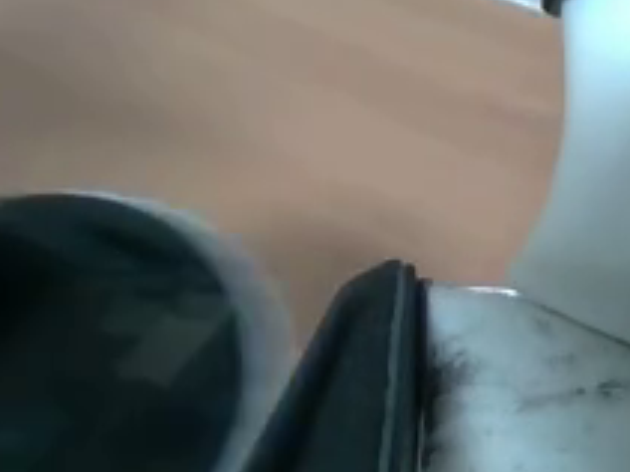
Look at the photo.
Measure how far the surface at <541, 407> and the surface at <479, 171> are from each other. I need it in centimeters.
About 51.3 centimeters, straight-line.

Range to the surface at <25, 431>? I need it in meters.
I'd say 0.267 meters.

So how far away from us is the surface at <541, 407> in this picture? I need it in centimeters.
It's 10.6 centimeters away.

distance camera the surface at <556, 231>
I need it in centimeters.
Looks like 11.2 centimeters.

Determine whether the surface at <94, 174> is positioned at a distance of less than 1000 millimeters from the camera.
Yes.

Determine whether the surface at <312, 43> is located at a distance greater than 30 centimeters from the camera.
Yes.

